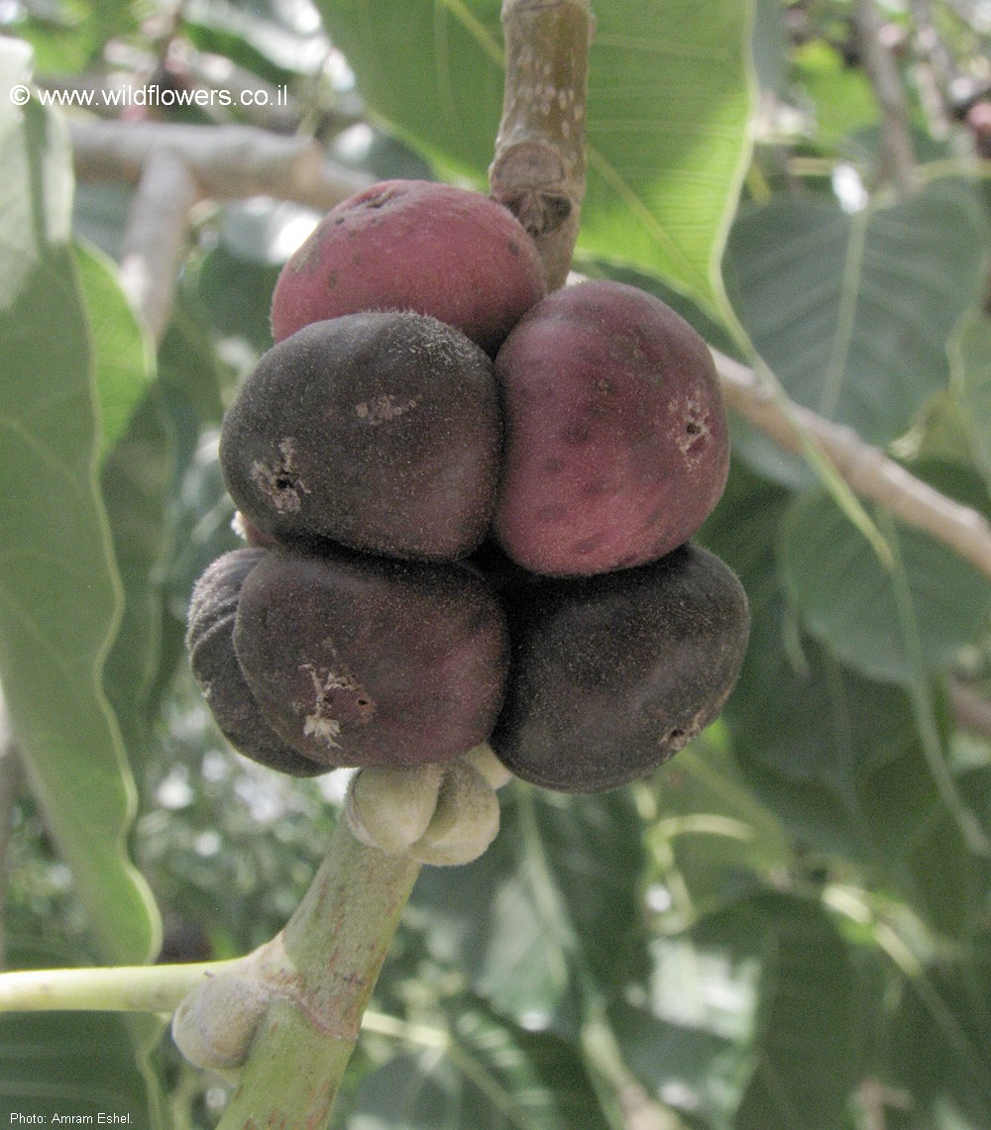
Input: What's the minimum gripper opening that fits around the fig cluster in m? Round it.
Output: 0.03 meters, roughly.
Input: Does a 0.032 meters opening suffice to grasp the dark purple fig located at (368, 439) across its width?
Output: Yes
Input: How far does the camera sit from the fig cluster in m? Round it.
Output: It's roughly 0.10 meters from the lens.
